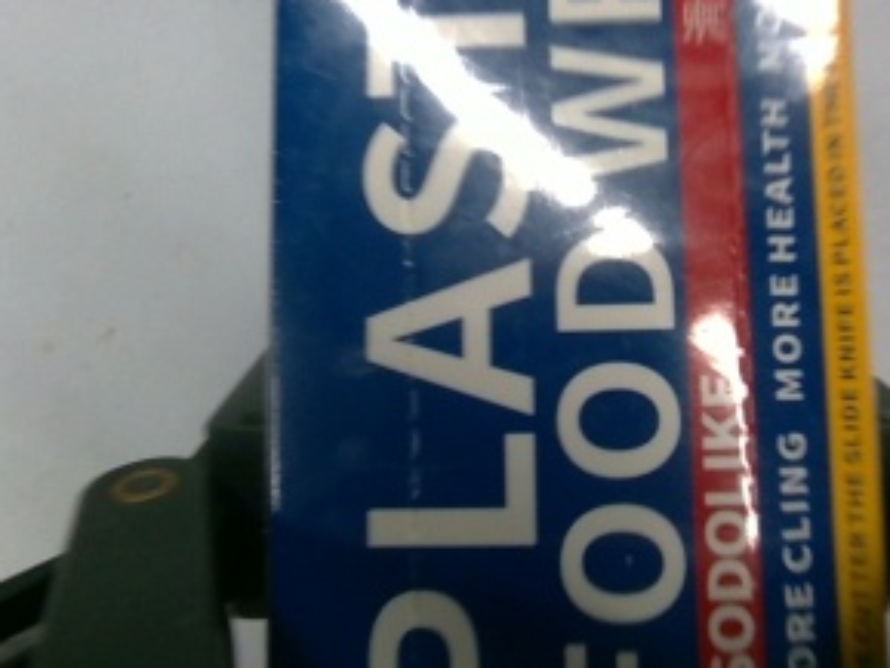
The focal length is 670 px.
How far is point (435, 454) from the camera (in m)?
0.05
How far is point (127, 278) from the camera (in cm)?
11.1
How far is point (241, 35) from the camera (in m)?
0.12
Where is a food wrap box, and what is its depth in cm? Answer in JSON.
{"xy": [577, 518], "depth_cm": 5.5}
